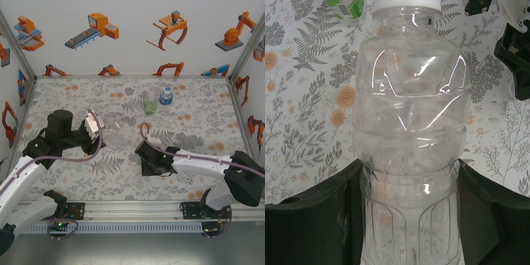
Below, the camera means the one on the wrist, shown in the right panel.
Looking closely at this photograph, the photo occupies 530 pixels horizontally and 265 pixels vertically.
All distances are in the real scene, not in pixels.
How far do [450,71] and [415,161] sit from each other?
4.0cm

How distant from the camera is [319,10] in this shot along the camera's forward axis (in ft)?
1.489

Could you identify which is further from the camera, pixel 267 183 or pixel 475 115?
pixel 267 183

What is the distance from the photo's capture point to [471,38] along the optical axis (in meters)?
0.378

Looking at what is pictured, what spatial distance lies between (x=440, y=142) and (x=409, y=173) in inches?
0.72

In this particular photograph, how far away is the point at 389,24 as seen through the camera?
0.095 m

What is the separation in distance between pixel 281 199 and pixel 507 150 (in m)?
0.394

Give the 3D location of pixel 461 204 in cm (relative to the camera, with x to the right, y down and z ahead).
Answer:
(3.3, 3.7, 10.8)

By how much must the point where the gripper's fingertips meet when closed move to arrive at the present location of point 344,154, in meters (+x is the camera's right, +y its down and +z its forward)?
(-0.101, 0.020, 0.235)

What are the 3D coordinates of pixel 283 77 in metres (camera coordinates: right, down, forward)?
(-0.228, -0.109, 0.440)

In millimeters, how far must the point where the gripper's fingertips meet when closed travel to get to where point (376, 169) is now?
57

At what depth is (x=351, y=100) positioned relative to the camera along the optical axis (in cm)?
40.1

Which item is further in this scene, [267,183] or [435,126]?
[267,183]

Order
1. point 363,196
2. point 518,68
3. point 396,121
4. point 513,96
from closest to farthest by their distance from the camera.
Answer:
point 396,121, point 363,196, point 518,68, point 513,96

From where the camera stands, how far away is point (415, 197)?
3.59 inches

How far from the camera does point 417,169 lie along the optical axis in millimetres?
89

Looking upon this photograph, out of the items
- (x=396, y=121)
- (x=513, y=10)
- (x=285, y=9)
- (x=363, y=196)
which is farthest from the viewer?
(x=285, y=9)

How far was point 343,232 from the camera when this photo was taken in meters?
0.090

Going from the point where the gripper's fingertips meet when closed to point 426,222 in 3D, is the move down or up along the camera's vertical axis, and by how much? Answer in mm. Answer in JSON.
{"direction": "down", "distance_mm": 21}

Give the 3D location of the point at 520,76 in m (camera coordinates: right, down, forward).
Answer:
(0.151, -0.069, 0.256)

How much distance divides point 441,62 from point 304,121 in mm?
377

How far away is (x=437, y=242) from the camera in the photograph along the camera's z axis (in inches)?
4.01

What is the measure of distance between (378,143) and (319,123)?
342 mm

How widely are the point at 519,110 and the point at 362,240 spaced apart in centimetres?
32.4

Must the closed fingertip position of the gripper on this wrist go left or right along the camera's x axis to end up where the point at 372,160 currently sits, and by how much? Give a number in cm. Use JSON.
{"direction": "left", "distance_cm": 2.0}

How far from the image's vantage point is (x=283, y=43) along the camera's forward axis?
1.494ft

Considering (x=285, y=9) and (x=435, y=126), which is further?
(x=285, y=9)
